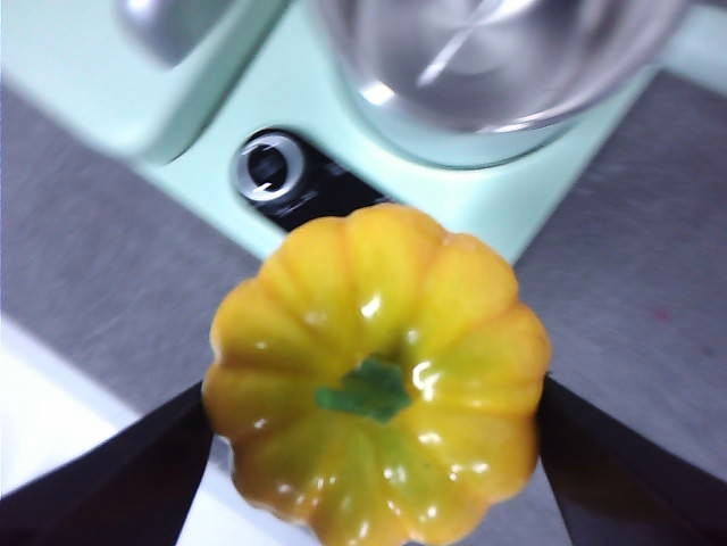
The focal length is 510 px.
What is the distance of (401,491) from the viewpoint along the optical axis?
0.308 feet

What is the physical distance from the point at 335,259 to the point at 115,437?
5.2 centimetres

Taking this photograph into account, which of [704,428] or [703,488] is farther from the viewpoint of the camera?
[704,428]

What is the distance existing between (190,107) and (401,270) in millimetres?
209

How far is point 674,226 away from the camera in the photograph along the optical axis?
0.325m

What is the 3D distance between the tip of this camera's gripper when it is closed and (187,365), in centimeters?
26.2

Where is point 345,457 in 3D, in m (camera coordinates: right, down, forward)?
(-0.005, 0.035, 0.096)

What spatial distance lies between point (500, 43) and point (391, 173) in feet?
0.272

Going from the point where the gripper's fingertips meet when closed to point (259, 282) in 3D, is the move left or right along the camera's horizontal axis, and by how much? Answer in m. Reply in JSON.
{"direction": "left", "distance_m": 0.025}

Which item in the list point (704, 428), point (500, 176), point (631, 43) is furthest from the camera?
point (704, 428)

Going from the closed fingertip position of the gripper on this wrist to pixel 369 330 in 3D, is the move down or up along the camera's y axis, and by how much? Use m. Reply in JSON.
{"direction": "up", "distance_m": 0.018}

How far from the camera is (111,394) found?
355mm

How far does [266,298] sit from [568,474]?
7.0 centimetres

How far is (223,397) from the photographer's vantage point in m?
0.103

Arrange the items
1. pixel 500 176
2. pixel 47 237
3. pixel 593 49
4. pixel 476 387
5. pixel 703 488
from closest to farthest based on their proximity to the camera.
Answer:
1. pixel 703 488
2. pixel 476 387
3. pixel 593 49
4. pixel 500 176
5. pixel 47 237

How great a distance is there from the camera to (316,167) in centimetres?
28.3

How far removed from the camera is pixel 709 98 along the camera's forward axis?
32.1cm

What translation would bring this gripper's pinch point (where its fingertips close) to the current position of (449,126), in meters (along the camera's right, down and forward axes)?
(0.028, -0.085, 0.072)

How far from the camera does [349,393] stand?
10.1cm

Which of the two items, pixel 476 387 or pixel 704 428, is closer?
pixel 476 387

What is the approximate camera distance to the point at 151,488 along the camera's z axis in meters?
0.092

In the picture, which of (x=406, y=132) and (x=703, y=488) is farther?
(x=406, y=132)

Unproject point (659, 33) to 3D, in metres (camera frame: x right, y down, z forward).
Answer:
(0.105, -0.087, 0.188)

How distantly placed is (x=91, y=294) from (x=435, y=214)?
0.798 feet

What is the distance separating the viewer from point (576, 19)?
24.1cm

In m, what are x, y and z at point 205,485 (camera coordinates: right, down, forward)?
(-0.114, 0.145, 0.350)

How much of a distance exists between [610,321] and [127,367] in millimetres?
323
